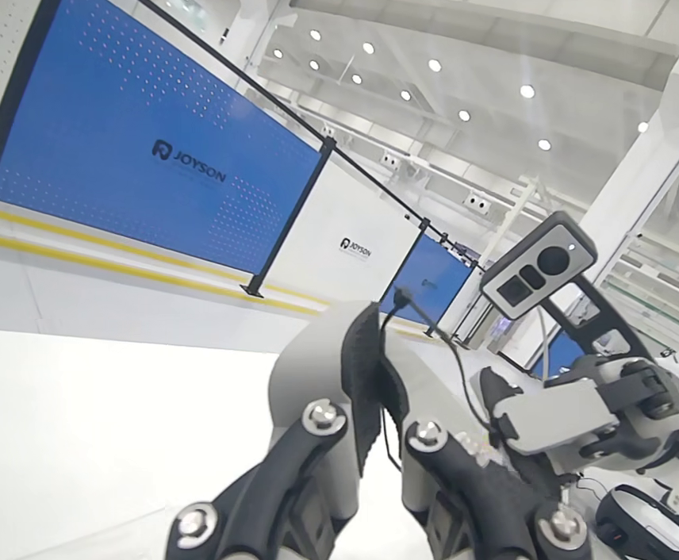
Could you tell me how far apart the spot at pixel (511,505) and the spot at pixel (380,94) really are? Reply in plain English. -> The segment joining the spot at pixel (511,505) and the spot at pixel (380,94) has a length of 662.1 centimeters.
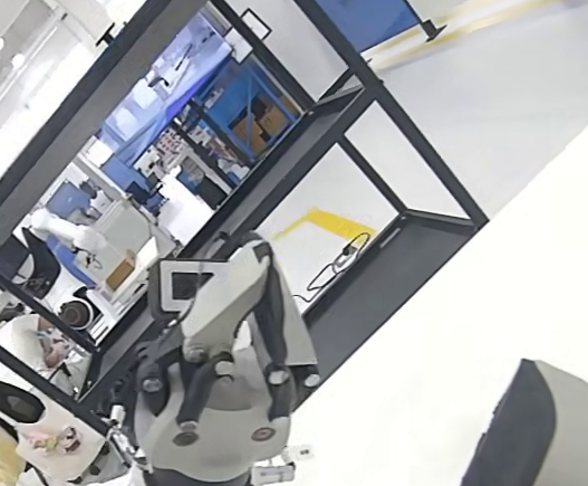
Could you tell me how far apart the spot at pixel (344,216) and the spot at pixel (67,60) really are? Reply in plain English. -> The segment joining the spot at pixel (344,216) and the spot at pixel (67,60) has a length of 338.8 centimeters.
